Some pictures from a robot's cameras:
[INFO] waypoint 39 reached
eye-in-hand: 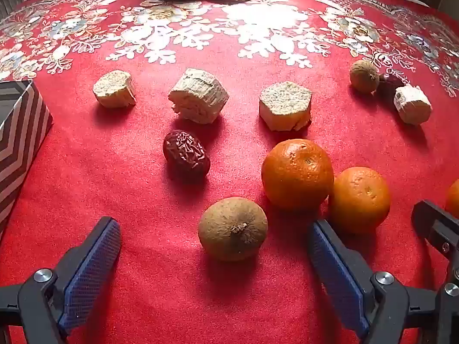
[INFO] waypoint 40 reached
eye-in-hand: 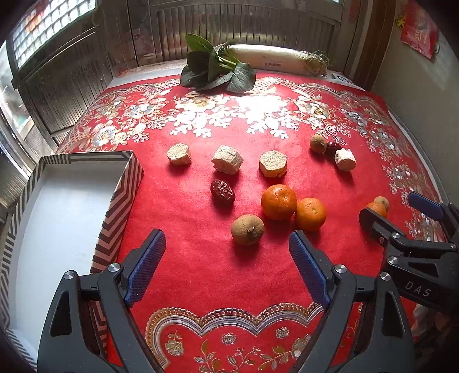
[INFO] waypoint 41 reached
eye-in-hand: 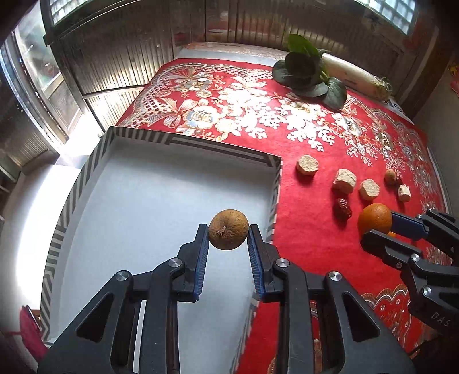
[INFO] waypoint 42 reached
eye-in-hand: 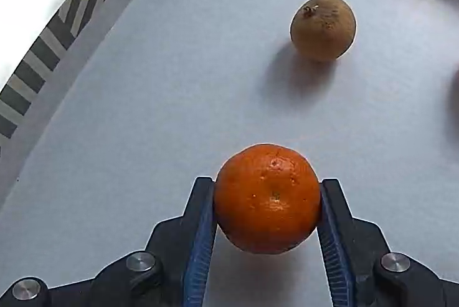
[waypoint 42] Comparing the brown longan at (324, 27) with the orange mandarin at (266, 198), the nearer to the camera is the orange mandarin.
